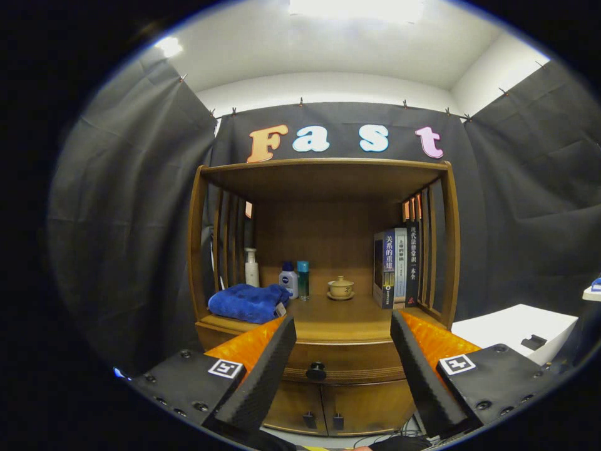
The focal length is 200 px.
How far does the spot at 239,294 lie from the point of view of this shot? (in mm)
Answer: 485 mm
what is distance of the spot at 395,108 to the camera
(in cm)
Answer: 127 cm
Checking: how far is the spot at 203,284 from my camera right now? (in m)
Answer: 0.44 m
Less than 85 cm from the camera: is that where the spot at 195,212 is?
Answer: yep
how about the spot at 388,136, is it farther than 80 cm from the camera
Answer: yep
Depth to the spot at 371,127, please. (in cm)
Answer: 124 cm
